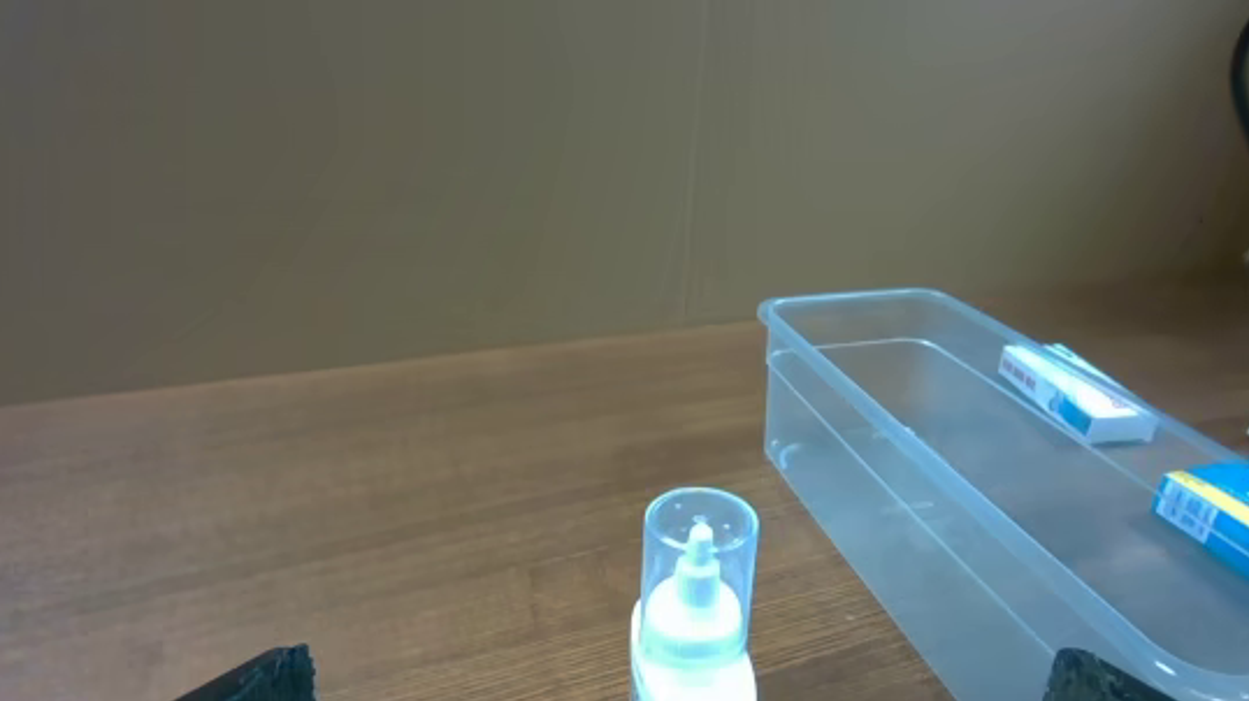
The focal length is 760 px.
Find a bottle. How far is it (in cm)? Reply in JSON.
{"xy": [699, 530], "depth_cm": 19.0}
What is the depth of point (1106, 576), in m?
0.355
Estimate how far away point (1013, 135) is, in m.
0.689
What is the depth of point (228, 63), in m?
0.461
